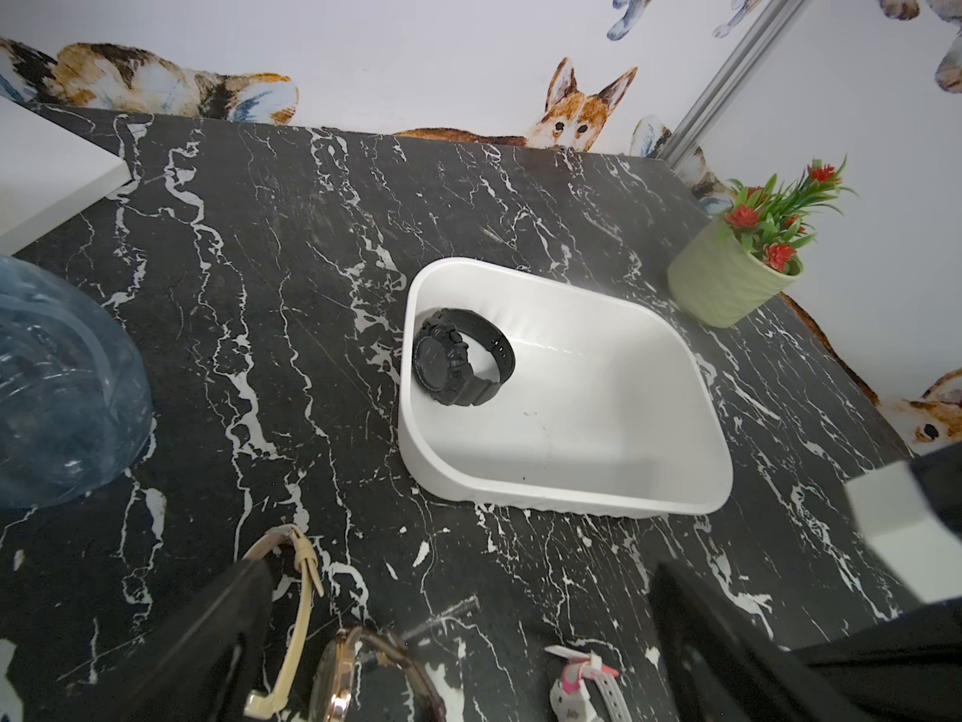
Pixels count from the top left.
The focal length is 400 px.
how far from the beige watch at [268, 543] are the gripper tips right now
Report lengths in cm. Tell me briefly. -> Estimated at 16.8 centimetres.
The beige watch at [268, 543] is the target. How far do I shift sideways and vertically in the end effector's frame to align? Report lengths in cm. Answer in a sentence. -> Move the gripper 10.5 centimetres to the left and 9.6 centimetres down.
